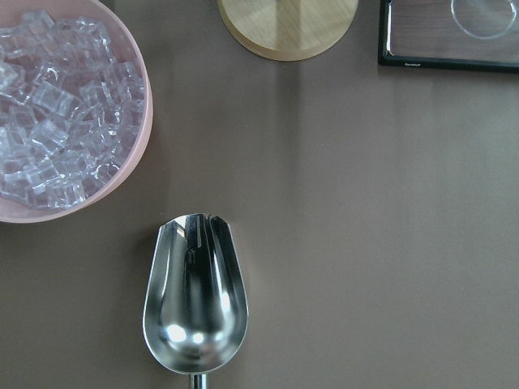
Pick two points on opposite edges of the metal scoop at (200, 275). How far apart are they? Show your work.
Real span ≈ 14.7 cm
Edge pixels: (188, 374), (208, 215)
Apparent span = √((208 − 188)² + (374 − 215)²) = 160 px
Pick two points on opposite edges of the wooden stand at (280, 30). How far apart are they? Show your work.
Real span ≈ 12.3 cm
Edge pixels: (229, 30), (346, 30)
Apparent span = 346 − 229 = 117 px
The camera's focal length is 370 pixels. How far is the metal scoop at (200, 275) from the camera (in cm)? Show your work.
Distance = focal length × real span ÷ apparent span = 370 × 14.7 ÷ 160 = 34.0 cm
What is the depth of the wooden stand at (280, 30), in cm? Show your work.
Distance = focal length × real span ÷ apparent span = 370 × 12.3 ÷ 117 = 38.9 cm
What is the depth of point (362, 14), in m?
0.402
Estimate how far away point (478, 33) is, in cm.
39.1
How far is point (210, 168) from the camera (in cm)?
39.3
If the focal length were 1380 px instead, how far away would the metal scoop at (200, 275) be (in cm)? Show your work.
Distance = focal length × real span ÷ apparent span = 1380 × 14.7 ÷ 160 = 126.8 cm
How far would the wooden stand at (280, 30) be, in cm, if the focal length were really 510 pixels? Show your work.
Distance = focal length × real span ÷ apparent span = 510 × 12.3 ÷ 117 = 53.6 cm
